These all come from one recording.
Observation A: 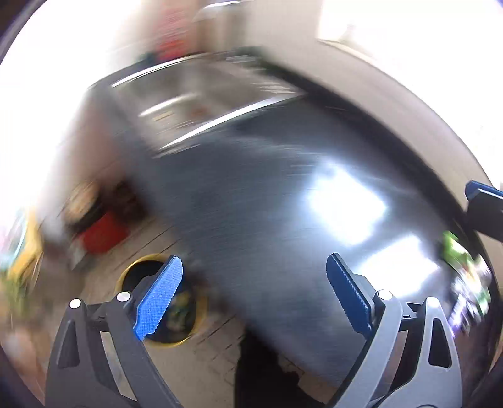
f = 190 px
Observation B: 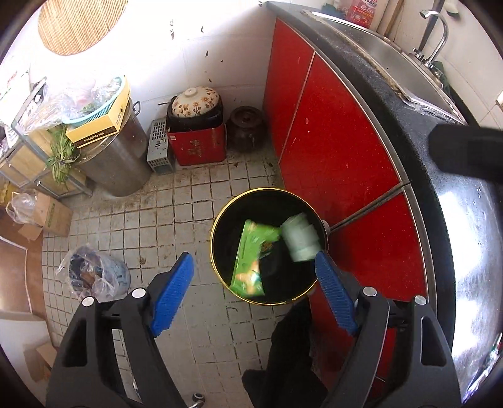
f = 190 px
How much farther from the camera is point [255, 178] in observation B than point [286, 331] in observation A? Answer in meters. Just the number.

0.819

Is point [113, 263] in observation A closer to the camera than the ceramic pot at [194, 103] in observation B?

no

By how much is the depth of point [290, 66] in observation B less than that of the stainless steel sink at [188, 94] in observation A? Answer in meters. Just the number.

0.137

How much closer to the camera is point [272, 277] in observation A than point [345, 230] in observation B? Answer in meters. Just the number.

0.184

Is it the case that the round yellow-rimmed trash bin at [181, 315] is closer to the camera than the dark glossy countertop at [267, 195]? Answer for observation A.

no

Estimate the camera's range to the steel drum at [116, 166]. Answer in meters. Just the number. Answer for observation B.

0.714

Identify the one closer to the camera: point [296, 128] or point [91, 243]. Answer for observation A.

point [296, 128]

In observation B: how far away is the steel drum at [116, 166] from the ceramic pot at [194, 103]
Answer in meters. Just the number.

0.458

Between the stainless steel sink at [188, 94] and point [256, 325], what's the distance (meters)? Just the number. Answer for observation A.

0.793

